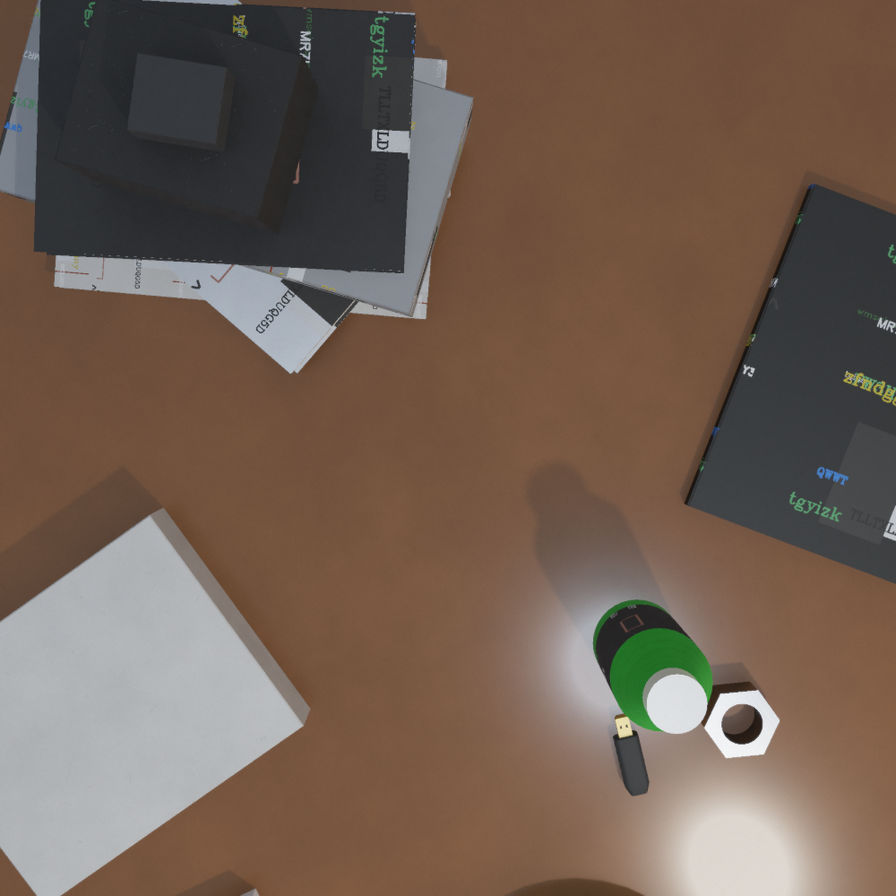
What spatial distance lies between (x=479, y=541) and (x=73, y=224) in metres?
0.294

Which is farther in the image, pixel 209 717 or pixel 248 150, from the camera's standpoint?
pixel 209 717

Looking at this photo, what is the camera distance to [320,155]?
60.0cm

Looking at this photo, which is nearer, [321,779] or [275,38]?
[275,38]

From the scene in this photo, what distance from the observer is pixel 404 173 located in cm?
60.1

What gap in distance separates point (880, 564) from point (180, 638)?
411 mm

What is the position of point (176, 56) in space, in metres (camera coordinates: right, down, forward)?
(-0.116, -0.167, 0.529)

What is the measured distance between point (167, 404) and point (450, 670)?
23.2 centimetres

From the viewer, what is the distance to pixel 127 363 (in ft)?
2.398

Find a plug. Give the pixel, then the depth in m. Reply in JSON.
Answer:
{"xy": [630, 757], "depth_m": 0.737}

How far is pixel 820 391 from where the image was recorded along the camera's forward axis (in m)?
0.722

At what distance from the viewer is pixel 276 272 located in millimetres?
625

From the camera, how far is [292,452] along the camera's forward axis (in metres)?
0.735

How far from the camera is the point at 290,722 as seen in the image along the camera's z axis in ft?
2.330

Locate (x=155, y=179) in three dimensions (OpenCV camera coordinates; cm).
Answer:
(-12.6, -11.6, 53.2)

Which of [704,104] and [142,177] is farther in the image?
[704,104]

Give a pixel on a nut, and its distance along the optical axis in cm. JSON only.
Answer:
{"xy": [752, 735], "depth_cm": 73.5}

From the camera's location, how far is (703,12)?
716mm

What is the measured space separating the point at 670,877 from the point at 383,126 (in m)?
0.476
